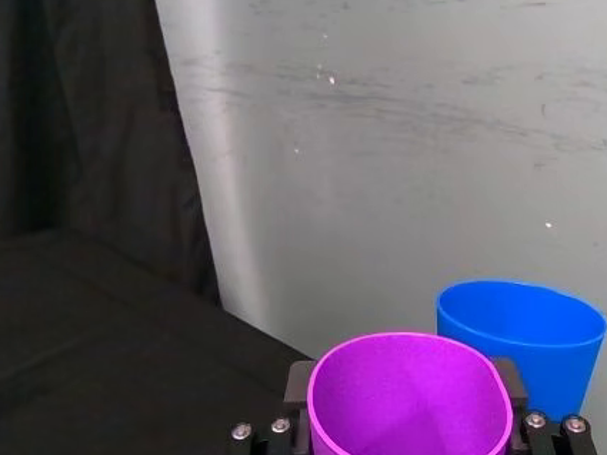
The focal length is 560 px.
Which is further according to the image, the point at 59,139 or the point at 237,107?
the point at 237,107

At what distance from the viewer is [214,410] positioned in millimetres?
449

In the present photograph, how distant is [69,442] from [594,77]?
0.549 m

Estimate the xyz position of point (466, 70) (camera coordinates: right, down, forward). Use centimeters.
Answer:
(18.4, -17.8, 61.3)

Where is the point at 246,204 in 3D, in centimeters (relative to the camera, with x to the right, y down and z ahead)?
(-10.1, -4.2, 103.0)

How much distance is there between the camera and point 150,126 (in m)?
0.906

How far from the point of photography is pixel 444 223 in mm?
712

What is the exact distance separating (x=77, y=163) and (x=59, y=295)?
11.74 inches

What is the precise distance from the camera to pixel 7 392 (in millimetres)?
494

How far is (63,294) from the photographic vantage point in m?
0.651

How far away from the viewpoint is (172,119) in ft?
2.995

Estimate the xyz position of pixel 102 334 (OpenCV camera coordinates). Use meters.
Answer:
(-0.191, 0.102, 0.564)

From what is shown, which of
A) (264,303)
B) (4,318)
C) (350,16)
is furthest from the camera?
(264,303)

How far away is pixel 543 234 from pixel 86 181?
0.668 meters

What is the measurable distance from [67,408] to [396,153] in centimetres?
47.0

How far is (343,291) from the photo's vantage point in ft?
3.004

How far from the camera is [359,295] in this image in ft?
2.919

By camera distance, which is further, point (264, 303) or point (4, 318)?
point (264, 303)

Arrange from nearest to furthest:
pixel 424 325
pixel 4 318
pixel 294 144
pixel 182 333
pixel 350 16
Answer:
pixel 182 333 < pixel 4 318 < pixel 350 16 < pixel 424 325 < pixel 294 144

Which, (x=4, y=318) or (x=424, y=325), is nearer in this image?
(x=4, y=318)

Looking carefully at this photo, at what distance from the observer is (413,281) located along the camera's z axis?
790mm

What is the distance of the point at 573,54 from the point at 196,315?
0.456 meters

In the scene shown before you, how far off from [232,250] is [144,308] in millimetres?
500
